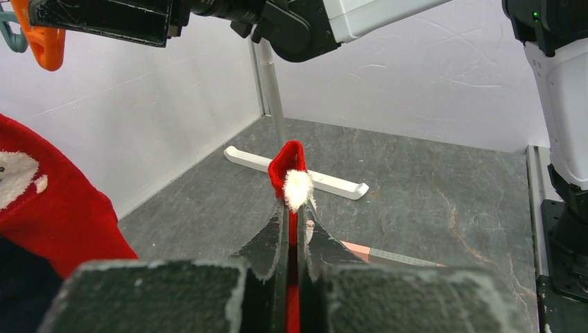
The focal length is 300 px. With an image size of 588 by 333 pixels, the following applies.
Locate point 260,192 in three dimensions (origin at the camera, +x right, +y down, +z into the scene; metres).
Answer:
(-0.081, 0.053, 0.638)

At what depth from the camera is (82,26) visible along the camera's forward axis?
20.6 centimetres

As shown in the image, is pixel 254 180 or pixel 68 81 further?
pixel 254 180

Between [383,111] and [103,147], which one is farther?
[383,111]

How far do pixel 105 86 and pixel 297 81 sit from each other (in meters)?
0.502

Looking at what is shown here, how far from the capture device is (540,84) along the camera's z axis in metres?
0.332

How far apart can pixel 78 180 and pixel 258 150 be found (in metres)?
0.572

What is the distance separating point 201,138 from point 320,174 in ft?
1.160

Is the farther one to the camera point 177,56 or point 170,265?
point 177,56

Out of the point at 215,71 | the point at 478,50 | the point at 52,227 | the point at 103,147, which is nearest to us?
the point at 52,227

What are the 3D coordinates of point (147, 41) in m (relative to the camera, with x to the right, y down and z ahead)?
(-0.120, -0.099, 0.235)

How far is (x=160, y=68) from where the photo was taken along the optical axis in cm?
65.6

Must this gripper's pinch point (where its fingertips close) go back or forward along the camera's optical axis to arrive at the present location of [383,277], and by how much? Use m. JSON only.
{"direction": "back", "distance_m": 0.117}

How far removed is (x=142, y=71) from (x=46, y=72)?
0.551 feet

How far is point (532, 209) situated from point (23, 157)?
0.682 metres

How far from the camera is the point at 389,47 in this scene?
2.354ft

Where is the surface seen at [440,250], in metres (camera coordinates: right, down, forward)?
(0.225, 0.131, 0.473)

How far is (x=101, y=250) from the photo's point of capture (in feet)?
0.798

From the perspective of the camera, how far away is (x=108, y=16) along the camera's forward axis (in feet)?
0.700

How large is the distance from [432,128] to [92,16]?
0.741 meters

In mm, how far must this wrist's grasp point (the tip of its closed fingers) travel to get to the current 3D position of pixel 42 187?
186

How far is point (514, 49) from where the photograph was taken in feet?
1.979

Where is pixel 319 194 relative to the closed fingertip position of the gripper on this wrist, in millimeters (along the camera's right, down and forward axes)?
(44, 37, 464)

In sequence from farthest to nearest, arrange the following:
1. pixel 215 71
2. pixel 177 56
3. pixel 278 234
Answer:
1. pixel 215 71
2. pixel 177 56
3. pixel 278 234

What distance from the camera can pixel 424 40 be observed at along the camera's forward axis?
67.3 cm

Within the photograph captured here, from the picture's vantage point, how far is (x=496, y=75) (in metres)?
0.640

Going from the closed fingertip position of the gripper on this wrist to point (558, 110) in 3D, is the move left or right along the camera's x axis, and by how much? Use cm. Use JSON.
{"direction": "right", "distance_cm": 28.6}
